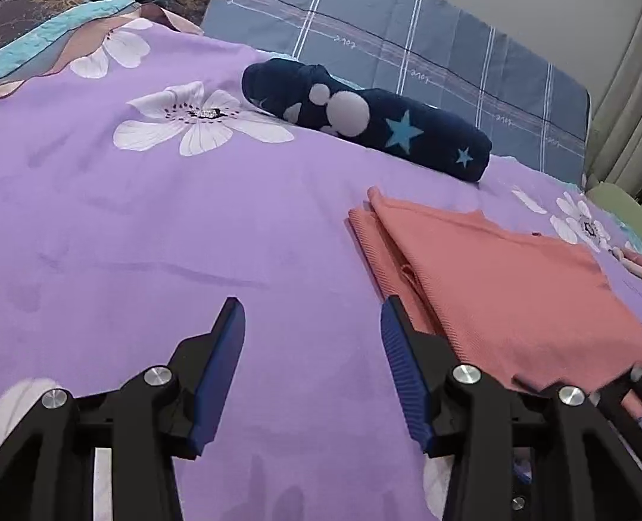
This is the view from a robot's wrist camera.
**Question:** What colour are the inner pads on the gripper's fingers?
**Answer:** dark blue

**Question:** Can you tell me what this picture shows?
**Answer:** A two-fingered gripper is held over a bed where folded and rolled-up fabric items are lying.

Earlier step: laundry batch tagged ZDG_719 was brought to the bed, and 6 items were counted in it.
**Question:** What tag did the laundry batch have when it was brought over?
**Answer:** ZDG_719

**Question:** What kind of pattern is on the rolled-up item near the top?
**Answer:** It has stars and round spots on it.

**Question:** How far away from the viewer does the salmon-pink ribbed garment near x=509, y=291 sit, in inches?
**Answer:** About 11.8 inches

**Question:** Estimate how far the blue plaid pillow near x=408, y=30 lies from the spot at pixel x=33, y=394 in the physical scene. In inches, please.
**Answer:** About 46.6 inches

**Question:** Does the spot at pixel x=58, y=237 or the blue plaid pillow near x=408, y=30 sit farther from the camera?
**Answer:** The blue plaid pillow near x=408, y=30

